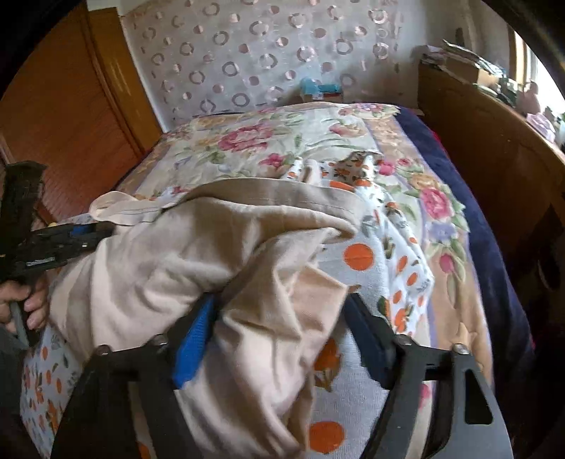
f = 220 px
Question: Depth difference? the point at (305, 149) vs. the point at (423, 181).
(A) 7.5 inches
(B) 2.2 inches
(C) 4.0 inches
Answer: (A)

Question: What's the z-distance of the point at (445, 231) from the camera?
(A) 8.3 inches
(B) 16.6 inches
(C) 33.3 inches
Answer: (B)

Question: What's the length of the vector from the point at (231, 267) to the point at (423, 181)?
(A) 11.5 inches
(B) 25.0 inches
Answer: (B)

